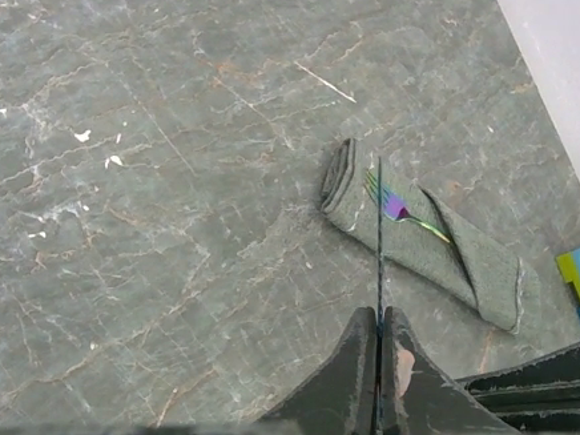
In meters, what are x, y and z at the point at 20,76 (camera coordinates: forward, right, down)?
(0.411, -0.171, -0.091)

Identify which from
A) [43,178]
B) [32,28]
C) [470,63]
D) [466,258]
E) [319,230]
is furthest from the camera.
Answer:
[470,63]

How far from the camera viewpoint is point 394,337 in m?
0.116

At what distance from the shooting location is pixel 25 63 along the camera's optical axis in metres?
0.416

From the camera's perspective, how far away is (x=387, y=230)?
1.616ft

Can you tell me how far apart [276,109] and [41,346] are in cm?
26.2

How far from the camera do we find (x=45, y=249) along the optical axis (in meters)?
0.374

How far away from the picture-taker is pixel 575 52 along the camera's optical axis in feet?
2.444

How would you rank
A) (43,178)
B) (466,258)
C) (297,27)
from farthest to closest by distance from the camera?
1. (297,27)
2. (466,258)
3. (43,178)

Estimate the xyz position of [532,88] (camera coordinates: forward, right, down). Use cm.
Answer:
(75.2, 33.1, -17.8)

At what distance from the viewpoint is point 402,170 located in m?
0.557

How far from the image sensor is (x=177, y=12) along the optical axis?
496 mm

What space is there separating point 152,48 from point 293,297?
219 millimetres

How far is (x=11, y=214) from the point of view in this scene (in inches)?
14.70

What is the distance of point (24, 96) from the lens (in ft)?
1.336

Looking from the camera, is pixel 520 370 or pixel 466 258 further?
pixel 466 258

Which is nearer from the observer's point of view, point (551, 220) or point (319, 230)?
point (319, 230)

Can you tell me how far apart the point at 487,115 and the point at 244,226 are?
37.5cm

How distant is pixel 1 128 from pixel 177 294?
0.147 m

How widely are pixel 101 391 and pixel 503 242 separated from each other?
1.384ft

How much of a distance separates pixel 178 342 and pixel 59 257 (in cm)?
8.9

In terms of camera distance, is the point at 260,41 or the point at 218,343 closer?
the point at 218,343

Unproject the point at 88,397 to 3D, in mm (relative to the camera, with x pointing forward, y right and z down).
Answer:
(352, -115, 105)
